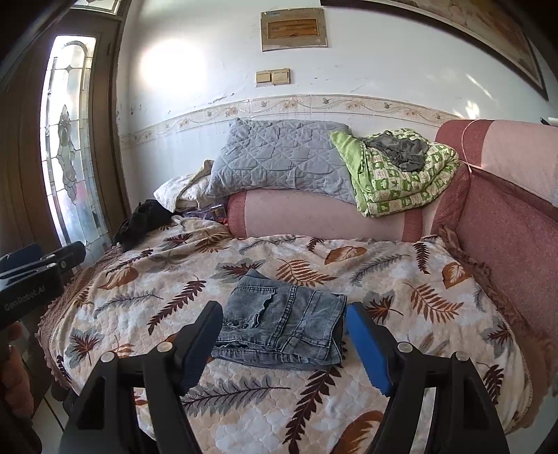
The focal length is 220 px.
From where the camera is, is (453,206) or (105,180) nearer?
(453,206)

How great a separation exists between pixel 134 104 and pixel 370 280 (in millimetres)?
1636

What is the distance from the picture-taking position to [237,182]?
2.618 feet

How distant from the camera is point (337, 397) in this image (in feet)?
0.886

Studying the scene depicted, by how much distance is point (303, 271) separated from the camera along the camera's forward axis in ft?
1.961

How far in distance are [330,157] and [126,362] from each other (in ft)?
2.609

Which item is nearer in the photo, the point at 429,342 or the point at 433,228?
the point at 429,342

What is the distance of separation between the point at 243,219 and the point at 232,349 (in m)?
0.587

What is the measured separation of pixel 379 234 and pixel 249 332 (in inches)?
24.37

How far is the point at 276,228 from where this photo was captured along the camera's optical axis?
2.698 feet

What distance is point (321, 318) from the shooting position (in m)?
0.377

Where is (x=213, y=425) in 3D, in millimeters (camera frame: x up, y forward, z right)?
(-272, 229, -105)

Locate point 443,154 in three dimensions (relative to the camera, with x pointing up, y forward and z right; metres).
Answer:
(0.329, 0.559, 0.578)

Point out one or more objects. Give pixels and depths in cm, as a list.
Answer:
- bedspread (400, 279): 51.6 cm
- pants (282, 331): 36.2 cm

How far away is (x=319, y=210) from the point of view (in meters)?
0.775

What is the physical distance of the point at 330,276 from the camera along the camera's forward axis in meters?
0.566

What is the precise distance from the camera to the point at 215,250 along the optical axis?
73.9 cm

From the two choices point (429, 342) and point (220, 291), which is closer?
point (429, 342)
